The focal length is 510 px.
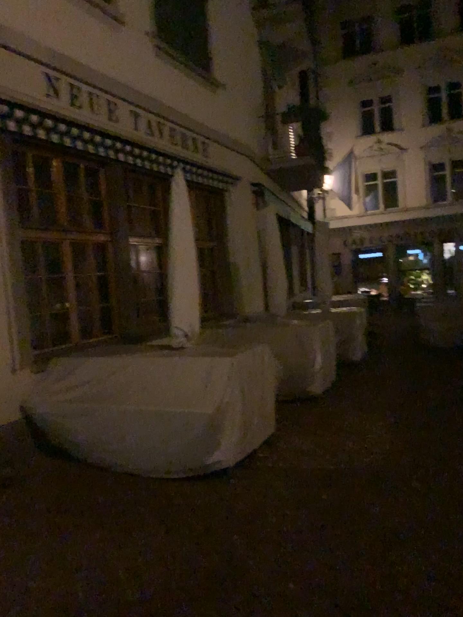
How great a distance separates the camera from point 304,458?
4.22m

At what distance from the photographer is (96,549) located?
2869 mm

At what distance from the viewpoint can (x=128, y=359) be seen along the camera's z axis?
428cm

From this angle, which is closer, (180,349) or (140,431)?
(140,431)

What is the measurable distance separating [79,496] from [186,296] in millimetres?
1755

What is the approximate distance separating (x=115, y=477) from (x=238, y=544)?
135 centimetres

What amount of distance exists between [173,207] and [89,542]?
2538 millimetres

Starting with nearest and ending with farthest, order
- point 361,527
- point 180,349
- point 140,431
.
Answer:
1. point 361,527
2. point 140,431
3. point 180,349

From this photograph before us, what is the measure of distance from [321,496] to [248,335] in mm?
1741

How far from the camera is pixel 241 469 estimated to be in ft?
13.1

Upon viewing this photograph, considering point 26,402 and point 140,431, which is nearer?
point 140,431

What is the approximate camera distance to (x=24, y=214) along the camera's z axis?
450 cm

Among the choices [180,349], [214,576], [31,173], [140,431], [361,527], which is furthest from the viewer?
[31,173]

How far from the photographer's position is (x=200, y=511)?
332 cm

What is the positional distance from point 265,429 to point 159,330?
134 centimetres

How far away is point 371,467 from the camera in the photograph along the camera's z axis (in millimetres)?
4000

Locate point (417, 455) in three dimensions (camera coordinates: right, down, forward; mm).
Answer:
(1541, 1269, 4230)

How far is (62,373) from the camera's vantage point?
4332 mm

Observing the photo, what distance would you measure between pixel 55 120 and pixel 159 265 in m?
1.66

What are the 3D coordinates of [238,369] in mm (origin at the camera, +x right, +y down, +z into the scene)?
(65, 524, 4008)

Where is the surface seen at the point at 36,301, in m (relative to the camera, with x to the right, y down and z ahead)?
(-1.73, 0.00, 4.55)

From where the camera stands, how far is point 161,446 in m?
3.72

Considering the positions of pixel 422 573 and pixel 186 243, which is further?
pixel 186 243
